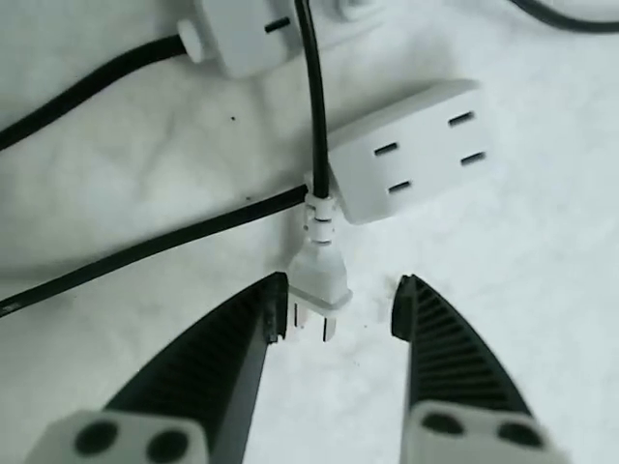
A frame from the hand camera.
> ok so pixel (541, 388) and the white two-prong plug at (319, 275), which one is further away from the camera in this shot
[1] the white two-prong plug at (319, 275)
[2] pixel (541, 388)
[2]
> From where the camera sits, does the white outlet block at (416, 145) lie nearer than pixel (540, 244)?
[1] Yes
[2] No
[1]
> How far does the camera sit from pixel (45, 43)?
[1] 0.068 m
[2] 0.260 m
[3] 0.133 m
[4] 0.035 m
[3]
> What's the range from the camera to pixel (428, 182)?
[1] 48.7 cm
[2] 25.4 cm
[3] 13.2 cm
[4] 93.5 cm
[3]
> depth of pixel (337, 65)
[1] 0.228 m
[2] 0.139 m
[2]
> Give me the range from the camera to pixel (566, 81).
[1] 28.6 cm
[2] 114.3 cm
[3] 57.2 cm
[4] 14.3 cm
[4]
